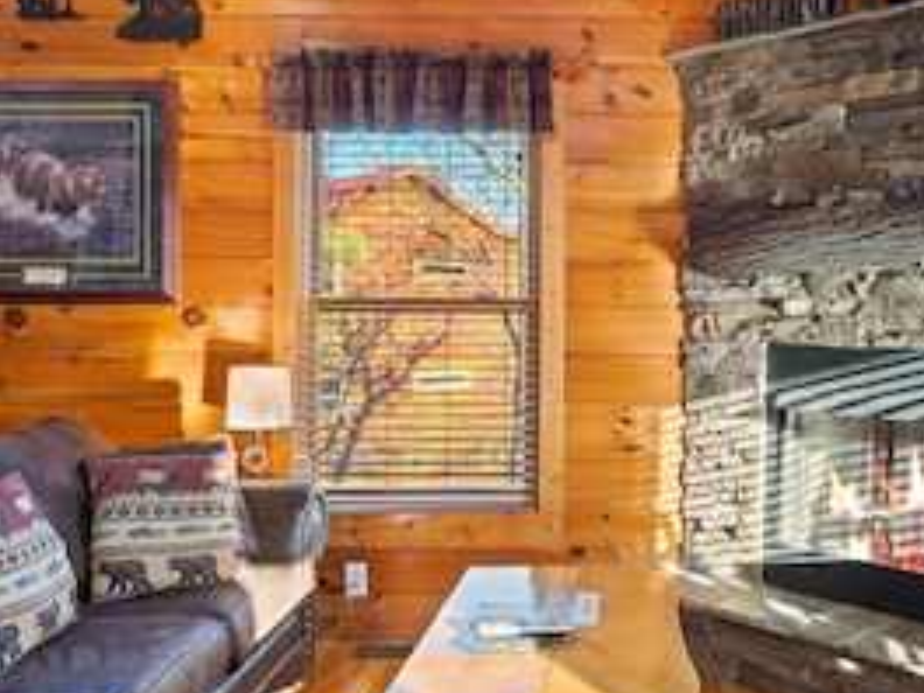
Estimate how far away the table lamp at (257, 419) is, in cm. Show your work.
Edges: (257, 364), (257, 478)
Actual size ≈ 40.8 cm
Size in pixels = 478 - 364 = 114 px
Focal length ≈ 1000 px
Depth = focal length · actual size / size in pixels = 1000 · 40.8 / 114 = 357.9 cm
